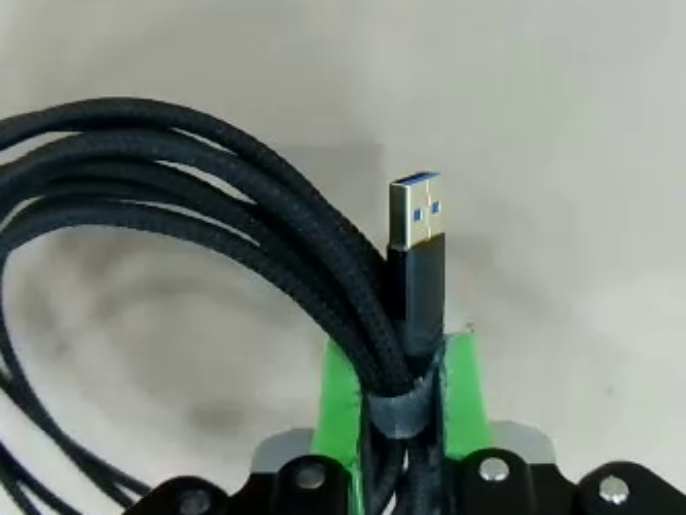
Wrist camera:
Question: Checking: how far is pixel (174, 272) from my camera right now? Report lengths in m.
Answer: The depth is 0.193 metres.

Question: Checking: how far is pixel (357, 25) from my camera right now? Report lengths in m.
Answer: The depth is 0.157 metres.

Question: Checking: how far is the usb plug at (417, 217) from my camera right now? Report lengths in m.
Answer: The depth is 0.126 metres.

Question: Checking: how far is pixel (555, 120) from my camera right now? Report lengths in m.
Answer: The depth is 0.162 metres.

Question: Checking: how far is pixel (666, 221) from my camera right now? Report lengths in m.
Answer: The depth is 0.170 metres.

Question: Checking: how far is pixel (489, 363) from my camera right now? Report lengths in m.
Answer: The depth is 0.195 metres.

